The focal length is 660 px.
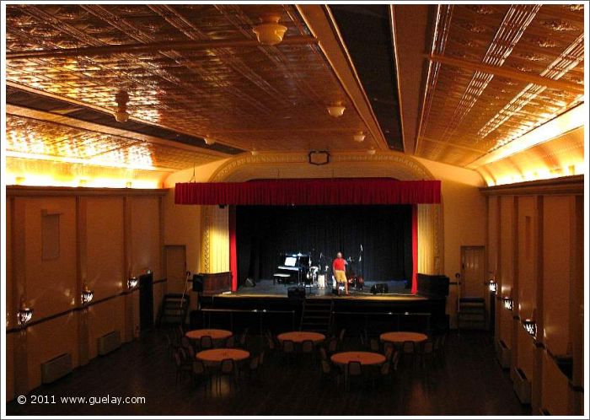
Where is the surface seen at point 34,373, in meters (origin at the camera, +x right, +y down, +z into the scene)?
(-5.98, 3.75, 15.23)

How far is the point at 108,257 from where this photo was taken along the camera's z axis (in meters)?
19.2

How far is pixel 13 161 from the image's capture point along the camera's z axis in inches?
563

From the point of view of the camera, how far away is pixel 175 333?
21.0 meters

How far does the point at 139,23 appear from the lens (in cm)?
635

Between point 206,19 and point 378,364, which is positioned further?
point 378,364

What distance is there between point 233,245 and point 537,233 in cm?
1332

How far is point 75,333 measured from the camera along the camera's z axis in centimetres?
1739

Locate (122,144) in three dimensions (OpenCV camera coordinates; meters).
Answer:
(-4.08, -1.55, 15.68)

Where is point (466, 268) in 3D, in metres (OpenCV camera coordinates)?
(5.75, 1.97, 22.22)

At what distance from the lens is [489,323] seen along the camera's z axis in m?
21.6

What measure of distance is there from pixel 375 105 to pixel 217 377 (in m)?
8.23

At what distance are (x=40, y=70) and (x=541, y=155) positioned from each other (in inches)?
345

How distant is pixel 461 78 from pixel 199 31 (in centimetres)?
309

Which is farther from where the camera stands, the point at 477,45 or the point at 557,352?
the point at 557,352

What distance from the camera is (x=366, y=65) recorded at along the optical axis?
8.03 meters

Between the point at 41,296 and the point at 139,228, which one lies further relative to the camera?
the point at 139,228

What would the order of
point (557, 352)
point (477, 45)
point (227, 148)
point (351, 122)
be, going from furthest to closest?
point (227, 148) > point (351, 122) > point (557, 352) > point (477, 45)

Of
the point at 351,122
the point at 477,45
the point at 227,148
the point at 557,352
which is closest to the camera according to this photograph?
the point at 477,45

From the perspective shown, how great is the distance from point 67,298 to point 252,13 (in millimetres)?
12783

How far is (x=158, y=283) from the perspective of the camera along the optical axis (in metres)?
23.1

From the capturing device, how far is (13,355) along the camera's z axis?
47.1 feet

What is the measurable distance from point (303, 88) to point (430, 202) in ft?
32.3
